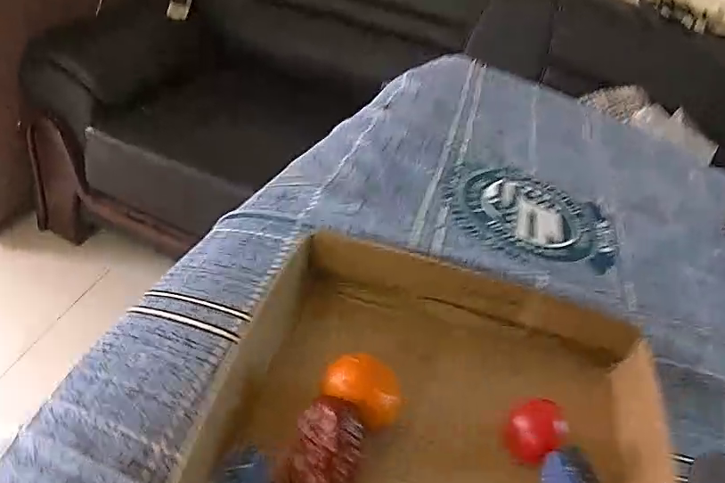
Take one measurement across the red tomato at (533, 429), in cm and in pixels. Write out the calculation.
Actual size ~ 3.3 cm
Endpoints: (508, 450), (561, 408)
Size in pixels = sqrt((561 - 508)**2 + (450 - 408)**2) = 68 px
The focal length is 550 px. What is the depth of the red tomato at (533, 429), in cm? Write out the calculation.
Distance = focal length * actual size / size in pixels = 550 * 3.3 / 68 = 26.7 cm
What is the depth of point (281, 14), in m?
1.313
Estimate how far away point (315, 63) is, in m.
1.325
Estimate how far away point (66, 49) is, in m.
1.011
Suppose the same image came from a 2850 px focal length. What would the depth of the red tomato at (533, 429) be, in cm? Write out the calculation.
Distance = focal length * actual size / size in pixels = 2850 * 3.3 / 68 = 138.3 cm
